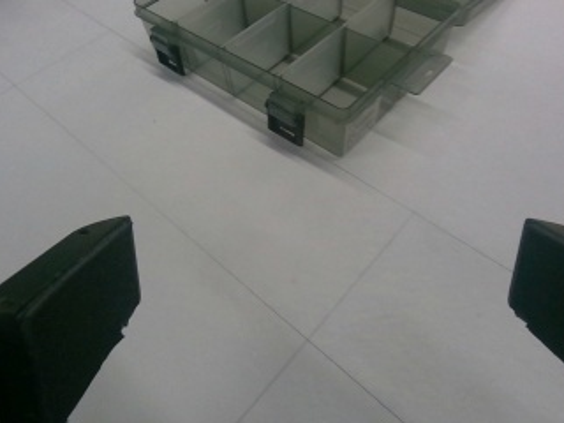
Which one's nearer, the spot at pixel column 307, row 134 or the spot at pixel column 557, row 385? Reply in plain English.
That's the spot at pixel column 557, row 385.

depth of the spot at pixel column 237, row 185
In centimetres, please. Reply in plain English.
23.4 cm, roughly.

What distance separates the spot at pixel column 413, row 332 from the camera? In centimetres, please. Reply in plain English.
That's 18.1 cm.

